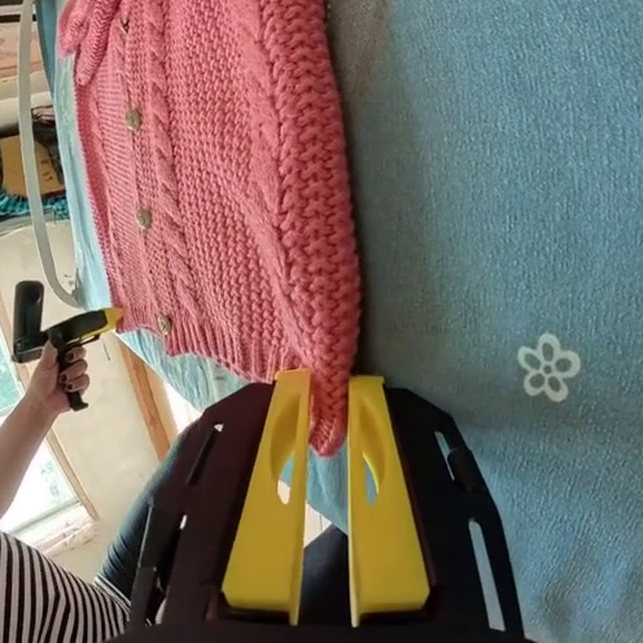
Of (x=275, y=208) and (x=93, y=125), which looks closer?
(x=275, y=208)

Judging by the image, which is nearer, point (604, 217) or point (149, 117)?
point (604, 217)

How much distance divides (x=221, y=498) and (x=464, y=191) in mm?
106

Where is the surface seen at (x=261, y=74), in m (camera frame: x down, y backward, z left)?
(-0.097, -0.125, 0.023)

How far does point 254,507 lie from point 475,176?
105 millimetres

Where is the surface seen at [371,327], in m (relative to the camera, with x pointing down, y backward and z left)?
(0.002, -0.141, -0.019)

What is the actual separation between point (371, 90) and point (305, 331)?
0.296ft

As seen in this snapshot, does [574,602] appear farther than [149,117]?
No

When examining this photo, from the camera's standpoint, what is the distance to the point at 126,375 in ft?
8.91

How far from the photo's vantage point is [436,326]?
12.0 centimetres

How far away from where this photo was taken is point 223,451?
84 millimetres

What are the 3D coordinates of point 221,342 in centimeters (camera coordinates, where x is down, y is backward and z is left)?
(1.2, -22.4, 6.4)

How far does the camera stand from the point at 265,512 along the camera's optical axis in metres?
0.07

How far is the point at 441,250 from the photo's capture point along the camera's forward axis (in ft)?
0.37

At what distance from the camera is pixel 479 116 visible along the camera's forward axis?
9.2 centimetres

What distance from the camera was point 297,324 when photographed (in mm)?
137

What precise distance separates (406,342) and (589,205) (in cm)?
7.7

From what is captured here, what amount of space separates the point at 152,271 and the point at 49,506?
3606mm

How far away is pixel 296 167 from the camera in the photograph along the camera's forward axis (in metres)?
0.12

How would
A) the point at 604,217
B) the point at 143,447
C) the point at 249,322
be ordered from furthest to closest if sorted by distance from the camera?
the point at 143,447
the point at 249,322
the point at 604,217

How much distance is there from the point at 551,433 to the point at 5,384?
10.462 feet

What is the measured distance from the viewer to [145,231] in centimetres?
27.4

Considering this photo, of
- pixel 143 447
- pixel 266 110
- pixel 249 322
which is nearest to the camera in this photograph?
pixel 266 110
